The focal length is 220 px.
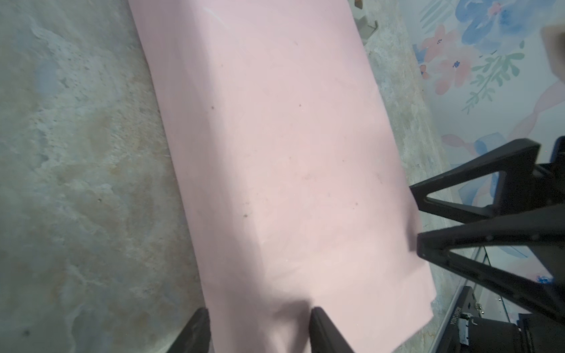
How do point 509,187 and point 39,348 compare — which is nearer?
point 39,348

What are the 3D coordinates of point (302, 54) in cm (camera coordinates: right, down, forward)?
(1.0, -6.3, 13.1)

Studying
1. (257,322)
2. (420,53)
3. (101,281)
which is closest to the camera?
(257,322)

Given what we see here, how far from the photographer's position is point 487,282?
0.456ft

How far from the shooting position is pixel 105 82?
0.132m

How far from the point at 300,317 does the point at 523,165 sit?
0.600ft

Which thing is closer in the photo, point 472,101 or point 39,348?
point 39,348

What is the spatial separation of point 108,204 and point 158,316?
2.60 inches

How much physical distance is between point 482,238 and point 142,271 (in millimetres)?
192

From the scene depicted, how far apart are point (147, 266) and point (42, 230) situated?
51 millimetres

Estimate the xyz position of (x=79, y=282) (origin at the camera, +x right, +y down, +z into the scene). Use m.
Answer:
(-0.102, 0.050, 0.101)

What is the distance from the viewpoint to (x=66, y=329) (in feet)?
0.309

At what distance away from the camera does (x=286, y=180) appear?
0.101 meters

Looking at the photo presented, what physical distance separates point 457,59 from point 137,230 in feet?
2.407

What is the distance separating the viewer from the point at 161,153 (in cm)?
14.3

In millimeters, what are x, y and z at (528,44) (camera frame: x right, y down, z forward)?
(485, -244, 511)

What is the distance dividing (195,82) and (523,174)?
21.7 cm

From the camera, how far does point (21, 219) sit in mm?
94

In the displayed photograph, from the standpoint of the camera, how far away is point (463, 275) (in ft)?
0.474

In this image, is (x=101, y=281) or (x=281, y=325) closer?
(x=281, y=325)

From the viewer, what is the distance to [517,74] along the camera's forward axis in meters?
0.526

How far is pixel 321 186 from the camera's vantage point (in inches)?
4.50

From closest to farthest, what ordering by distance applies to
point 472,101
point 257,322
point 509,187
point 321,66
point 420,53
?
1. point 257,322
2. point 321,66
3. point 509,187
4. point 472,101
5. point 420,53
